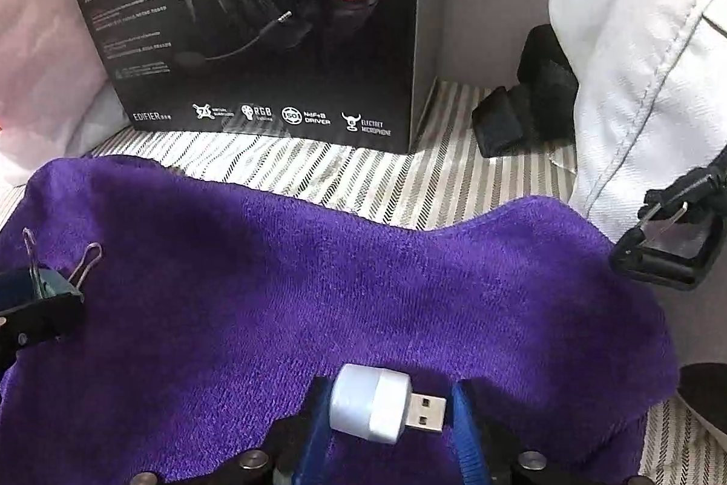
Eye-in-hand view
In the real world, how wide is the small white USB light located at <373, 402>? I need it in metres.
0.022
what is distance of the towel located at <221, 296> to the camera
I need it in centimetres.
14.1
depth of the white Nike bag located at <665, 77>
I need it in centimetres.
6.2
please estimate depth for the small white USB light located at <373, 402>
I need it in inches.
4.1
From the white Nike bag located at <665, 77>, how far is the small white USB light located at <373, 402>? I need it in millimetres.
120
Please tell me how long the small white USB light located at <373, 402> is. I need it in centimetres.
3.6
